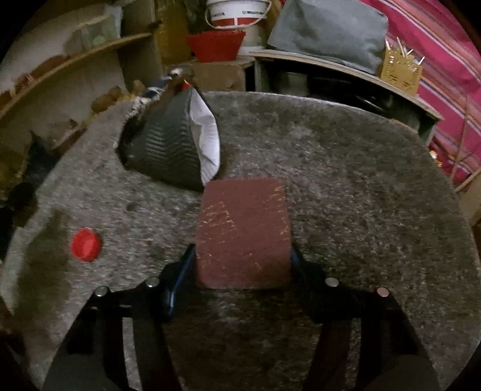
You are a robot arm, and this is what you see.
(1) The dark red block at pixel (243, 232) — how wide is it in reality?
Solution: Best guess: 6.4 cm.
